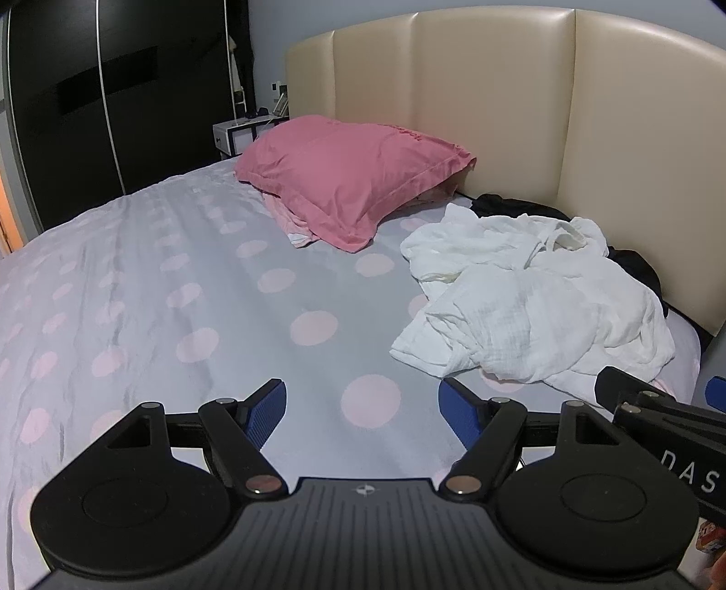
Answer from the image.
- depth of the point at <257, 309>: 52.7 centimetres.
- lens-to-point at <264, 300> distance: 54.7 centimetres.
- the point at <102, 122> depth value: 158.8 centimetres.
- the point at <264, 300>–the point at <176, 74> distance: 230.0 centimetres.
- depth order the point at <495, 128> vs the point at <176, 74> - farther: The point at <176, 74>.
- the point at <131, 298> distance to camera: 56.7 centimetres.
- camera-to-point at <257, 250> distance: 68.9 centimetres.
